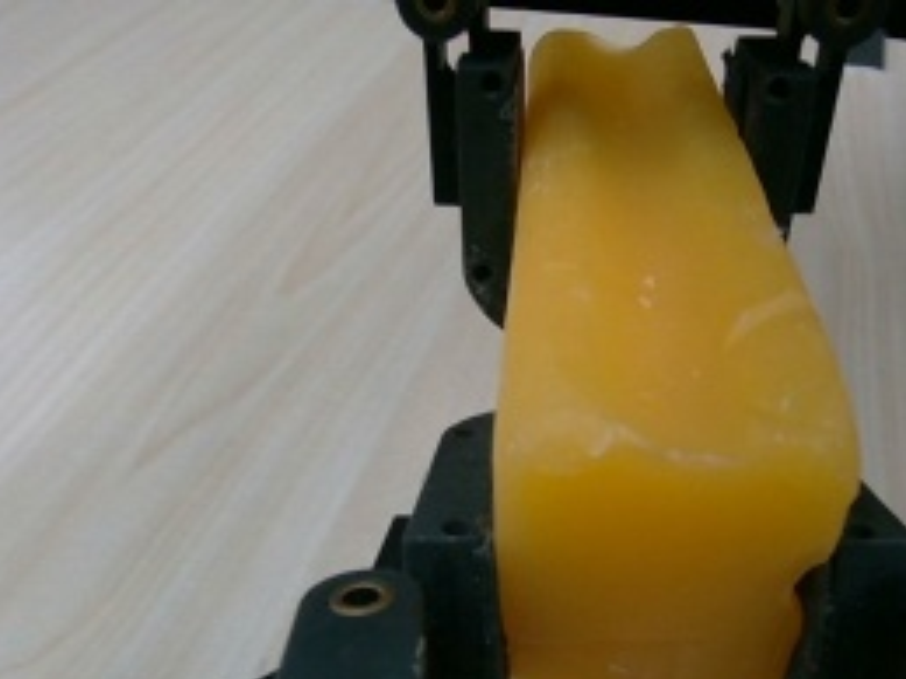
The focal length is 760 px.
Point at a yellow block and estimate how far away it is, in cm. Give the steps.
Pixel: (662, 456)
Edges: (498, 412), (851, 412)
Size in pixels = 851 - 498 = 353 px
Physical size ≈ 3.2 cm
Depth = focal length × physical size / size in pixels = 760 × 3.2 / 353 = 6.9 cm
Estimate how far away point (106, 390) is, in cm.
25.5
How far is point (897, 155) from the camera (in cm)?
34.5
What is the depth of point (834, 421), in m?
0.07
